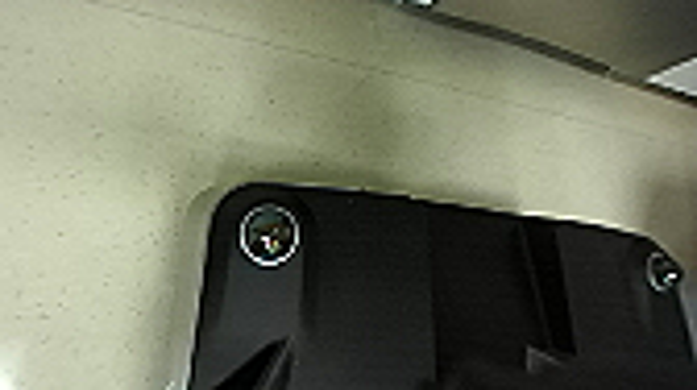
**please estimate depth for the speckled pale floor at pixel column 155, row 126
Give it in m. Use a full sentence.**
Along the camera's viewing axis, the speckled pale floor at pixel column 155, row 126 is 0.599 meters out.

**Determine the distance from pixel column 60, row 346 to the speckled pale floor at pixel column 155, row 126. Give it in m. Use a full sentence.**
Between pixel column 60, row 346 and the speckled pale floor at pixel column 155, row 126, the distance is 0.338 meters.

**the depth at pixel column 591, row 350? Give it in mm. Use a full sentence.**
In camera coordinates, pixel column 591, row 350 has a depth of 442 millimeters.

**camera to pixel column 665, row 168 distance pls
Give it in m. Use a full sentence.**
Along the camera's viewing axis, pixel column 665, row 168 is 1.067 meters out.

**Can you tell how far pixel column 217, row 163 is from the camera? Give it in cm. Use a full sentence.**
Relative to the camera, pixel column 217, row 163 sits at a depth of 62.0 centimeters.

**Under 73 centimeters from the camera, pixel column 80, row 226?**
yes

